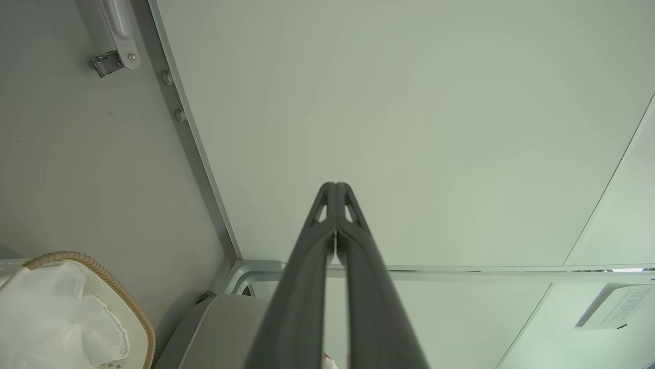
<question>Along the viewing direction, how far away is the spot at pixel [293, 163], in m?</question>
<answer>0.653m</answer>
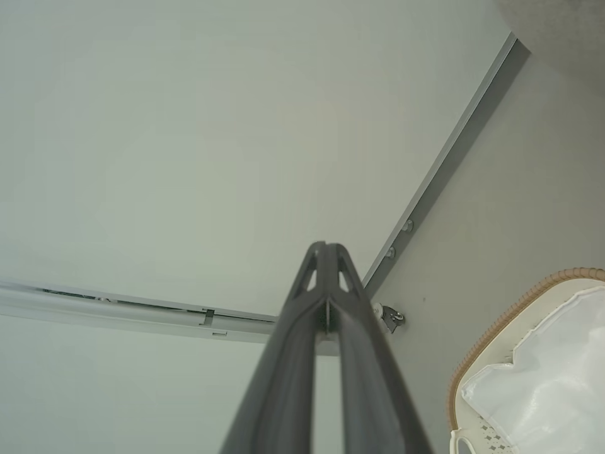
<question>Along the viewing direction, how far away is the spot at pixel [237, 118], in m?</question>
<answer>0.569m</answer>
